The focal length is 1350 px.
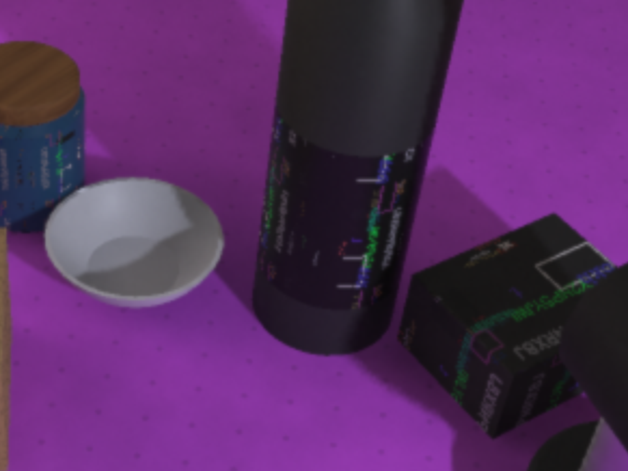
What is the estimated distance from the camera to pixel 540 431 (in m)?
0.786

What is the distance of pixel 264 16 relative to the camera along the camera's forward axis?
3.490 ft

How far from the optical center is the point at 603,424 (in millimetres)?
673

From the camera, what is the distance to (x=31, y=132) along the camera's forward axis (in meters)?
0.796

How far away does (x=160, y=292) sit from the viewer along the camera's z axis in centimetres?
82.5

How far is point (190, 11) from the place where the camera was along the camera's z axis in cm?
105.8

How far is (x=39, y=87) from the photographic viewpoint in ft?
2.626

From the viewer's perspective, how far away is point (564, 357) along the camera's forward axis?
669mm
